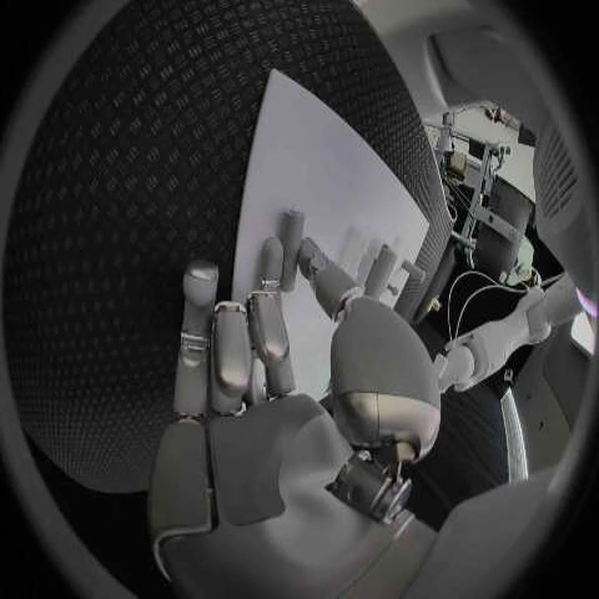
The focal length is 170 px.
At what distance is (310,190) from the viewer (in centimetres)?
11.5

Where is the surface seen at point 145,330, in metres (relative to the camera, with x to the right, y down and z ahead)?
(-0.113, 0.019, 0.096)

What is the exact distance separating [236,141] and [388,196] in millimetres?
172

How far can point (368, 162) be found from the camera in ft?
0.429

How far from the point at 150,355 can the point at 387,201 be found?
0.274 meters

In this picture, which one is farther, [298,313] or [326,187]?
[298,313]

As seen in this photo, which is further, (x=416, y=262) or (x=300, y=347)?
(x=416, y=262)

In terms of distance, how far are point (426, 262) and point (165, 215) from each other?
56.9cm

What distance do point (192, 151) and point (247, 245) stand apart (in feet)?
0.196

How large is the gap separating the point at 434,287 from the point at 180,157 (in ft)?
5.312

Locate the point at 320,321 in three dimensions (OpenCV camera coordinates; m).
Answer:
(0.031, 0.022, 0.201)

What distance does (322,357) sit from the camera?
0.840 ft

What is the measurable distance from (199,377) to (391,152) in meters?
0.238

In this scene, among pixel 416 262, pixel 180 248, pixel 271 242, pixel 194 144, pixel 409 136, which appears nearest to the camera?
pixel 194 144

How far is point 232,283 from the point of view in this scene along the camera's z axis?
117 millimetres

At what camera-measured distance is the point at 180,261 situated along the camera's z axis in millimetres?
93

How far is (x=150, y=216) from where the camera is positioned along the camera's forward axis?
0.071 metres

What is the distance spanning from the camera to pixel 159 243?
0.081 metres

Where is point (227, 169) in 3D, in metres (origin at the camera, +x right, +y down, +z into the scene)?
(-0.040, -0.062, 0.084)

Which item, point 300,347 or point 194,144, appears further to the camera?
point 300,347

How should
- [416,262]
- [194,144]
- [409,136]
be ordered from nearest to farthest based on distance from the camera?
[194,144]
[409,136]
[416,262]

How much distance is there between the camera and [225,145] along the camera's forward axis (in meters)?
0.077

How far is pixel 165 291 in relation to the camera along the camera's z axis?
0.312 feet
